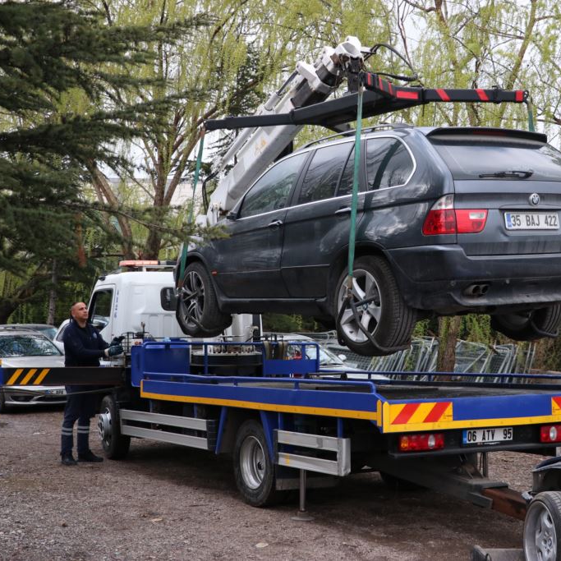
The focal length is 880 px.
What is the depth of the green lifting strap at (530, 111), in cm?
680.5
